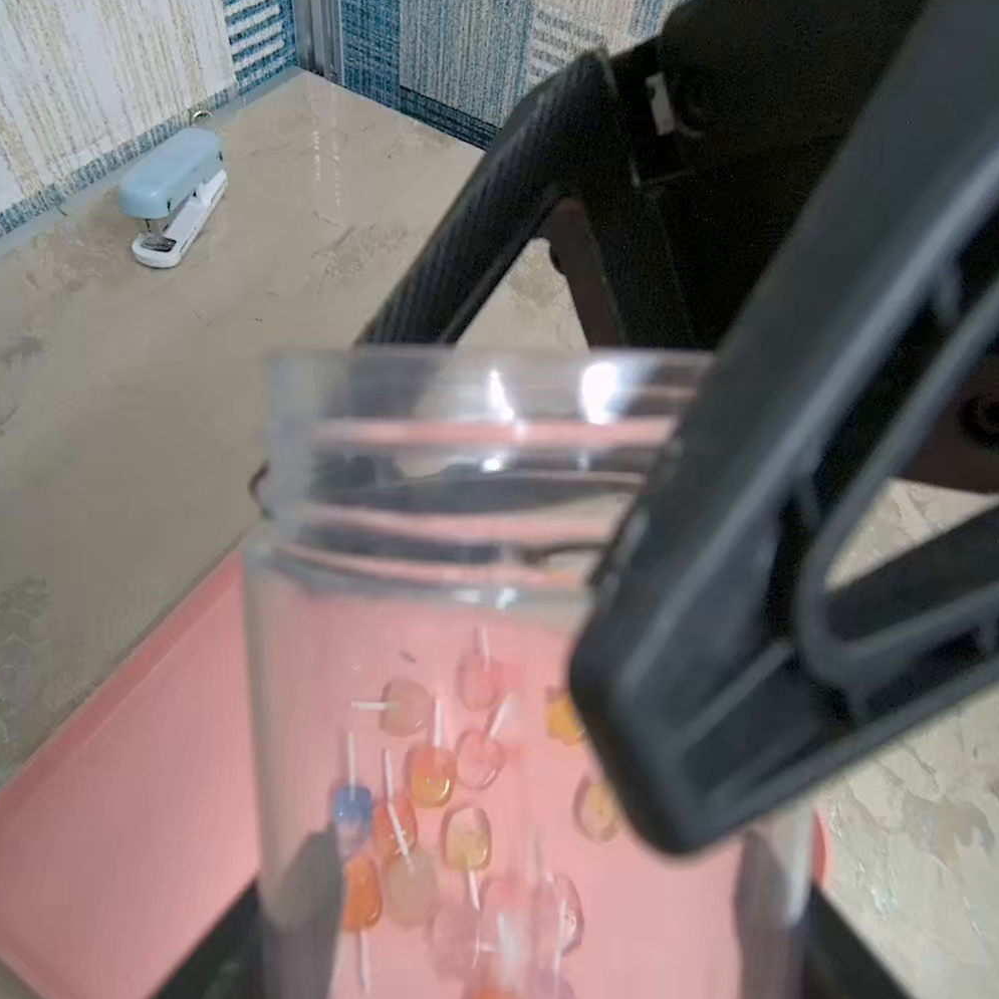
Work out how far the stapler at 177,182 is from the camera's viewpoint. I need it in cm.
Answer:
43.2 centimetres
